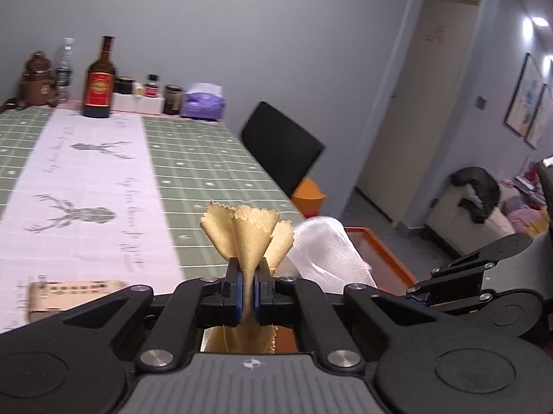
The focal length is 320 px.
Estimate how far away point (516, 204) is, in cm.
254.8
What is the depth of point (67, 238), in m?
0.42
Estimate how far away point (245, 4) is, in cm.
103.3
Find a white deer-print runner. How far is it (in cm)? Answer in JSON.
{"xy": [79, 204], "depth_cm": 50.6}
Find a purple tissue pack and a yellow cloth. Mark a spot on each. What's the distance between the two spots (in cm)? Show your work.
Purple tissue pack: at (203, 103), depth ≈ 108.6 cm
Yellow cloth: at (250, 233), depth ≈ 13.9 cm
Difference across the image ≈ 36.5 cm
Depth difference = 108.6 - 13.9 = 94.7 cm
Distance = √(difference across the image² + depth difference²) = √(36.5² + 94.7²) = 101.5 cm
